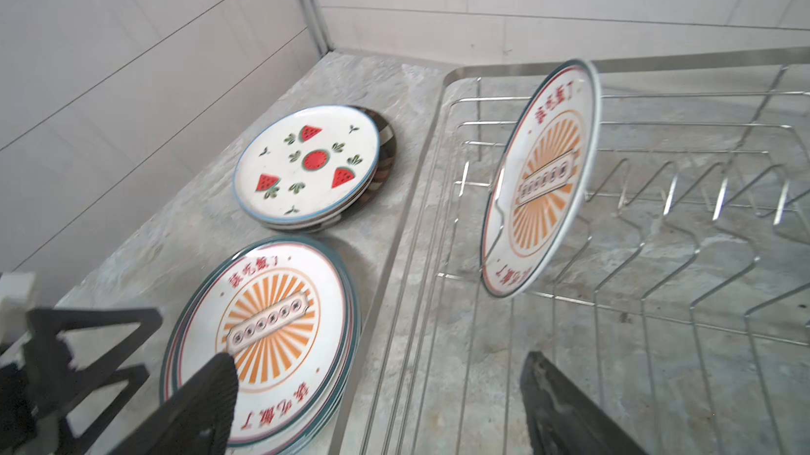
Where is the top plate at [545, 166] left-right relative to the gripper fingers, and how far?
[A] right by 14 centimeters [B] left by 14 centimeters
A
Determine whether the dish rack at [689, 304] is within 23 centimeters of the end-effector fingertips.
[A] No [B] Yes
A
How much reach is still needed along the approach axis to get level with the top plate at [545, 166]?
[A] 10 centimeters [B] 17 centimeters
B
